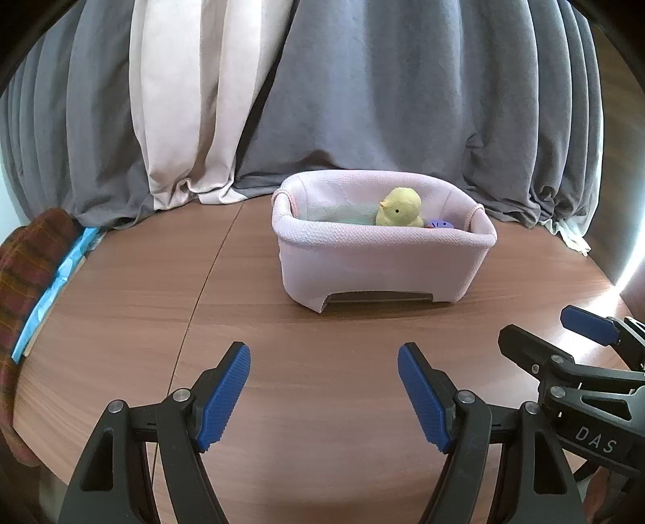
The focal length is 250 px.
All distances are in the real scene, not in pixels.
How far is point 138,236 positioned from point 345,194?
0.430 meters

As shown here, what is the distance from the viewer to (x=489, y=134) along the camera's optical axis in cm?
39.2

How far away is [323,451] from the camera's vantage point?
16.6cm

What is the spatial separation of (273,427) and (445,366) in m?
0.175

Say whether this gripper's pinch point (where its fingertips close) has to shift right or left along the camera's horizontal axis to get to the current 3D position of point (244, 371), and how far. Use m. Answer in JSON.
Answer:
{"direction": "left", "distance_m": 0.035}

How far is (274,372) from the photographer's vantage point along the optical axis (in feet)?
0.724

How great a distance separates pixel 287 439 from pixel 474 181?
646 mm

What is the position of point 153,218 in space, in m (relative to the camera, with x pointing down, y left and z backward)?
(-0.140, 0.389, -0.466)

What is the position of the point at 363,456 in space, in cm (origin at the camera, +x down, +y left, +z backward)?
(14.2, -3.3, -16.2)

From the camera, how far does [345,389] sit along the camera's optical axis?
20.9 cm

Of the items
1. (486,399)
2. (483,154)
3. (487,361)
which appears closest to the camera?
(486,399)

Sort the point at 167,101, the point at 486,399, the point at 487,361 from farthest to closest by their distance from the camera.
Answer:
the point at 167,101
the point at 487,361
the point at 486,399

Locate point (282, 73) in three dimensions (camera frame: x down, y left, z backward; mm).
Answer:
(-357, 70, -317)

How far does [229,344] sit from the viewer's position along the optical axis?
24.2 centimetres

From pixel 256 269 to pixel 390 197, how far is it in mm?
197

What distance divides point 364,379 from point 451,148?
494mm

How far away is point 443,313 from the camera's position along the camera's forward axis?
0.894ft

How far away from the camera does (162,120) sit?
0.296 metres

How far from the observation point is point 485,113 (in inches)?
14.95

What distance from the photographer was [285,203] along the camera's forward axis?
231mm

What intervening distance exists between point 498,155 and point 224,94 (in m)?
0.567

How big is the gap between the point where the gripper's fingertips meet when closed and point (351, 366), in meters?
0.111

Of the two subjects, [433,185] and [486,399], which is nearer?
[486,399]

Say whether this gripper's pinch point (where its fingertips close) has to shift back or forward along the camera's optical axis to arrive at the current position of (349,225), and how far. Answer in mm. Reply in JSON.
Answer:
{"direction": "forward", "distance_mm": 71}

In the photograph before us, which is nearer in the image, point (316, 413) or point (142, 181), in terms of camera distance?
point (316, 413)

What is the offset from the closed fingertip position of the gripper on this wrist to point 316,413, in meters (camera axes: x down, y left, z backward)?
(0.080, 0.005, -0.061)

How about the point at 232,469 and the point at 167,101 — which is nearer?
the point at 232,469
